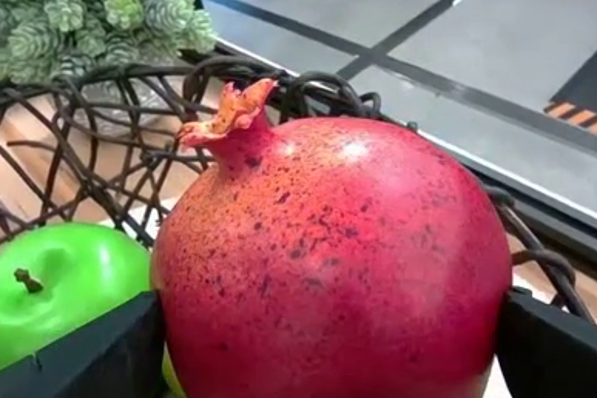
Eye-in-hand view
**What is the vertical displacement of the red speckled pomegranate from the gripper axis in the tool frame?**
23 mm up

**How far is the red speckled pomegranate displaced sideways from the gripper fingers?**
5 mm to the left

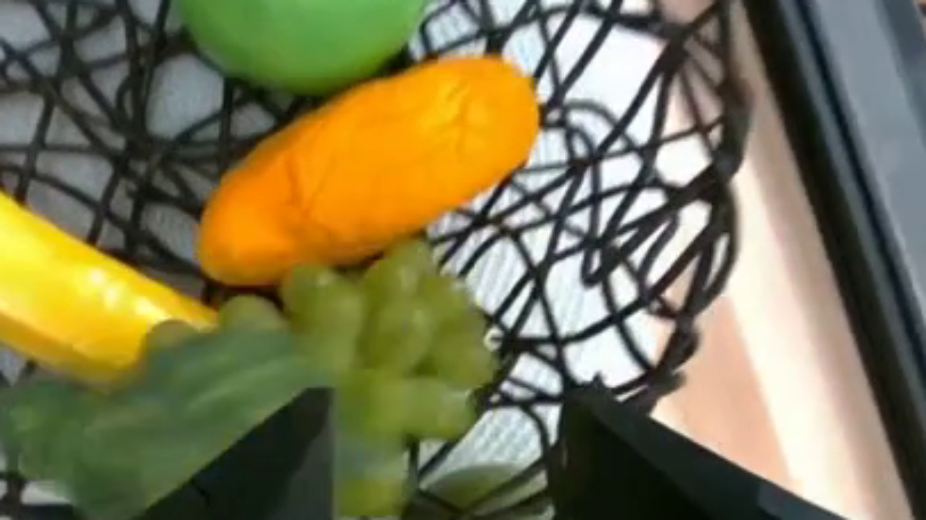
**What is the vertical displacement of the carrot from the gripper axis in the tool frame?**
21 mm up

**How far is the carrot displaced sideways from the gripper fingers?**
19 mm to the left

